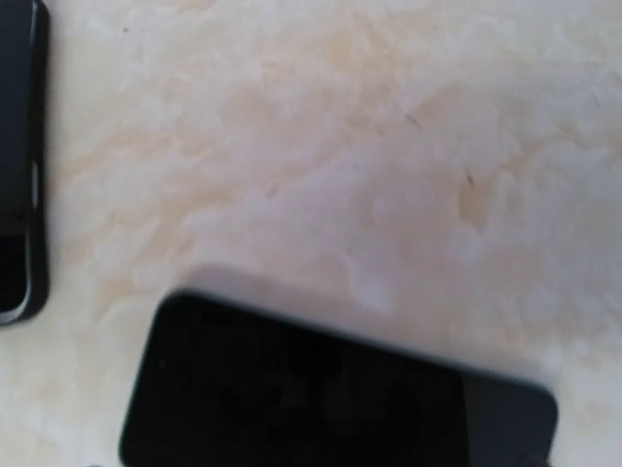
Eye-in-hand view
Work out how far the spot at pixel 503,34 is from the camera's viewpoint.
=> Approximately 19.7cm
What's the camera depth reading for the spot at pixel 31,68?
=> Approximately 18.7cm
At what distance from the camera does the spot at pixel 566,293 appear?
=> Approximately 17.3cm
how far away is the spot at pixel 24,376 from the camera in this shot
=> Approximately 17.2cm
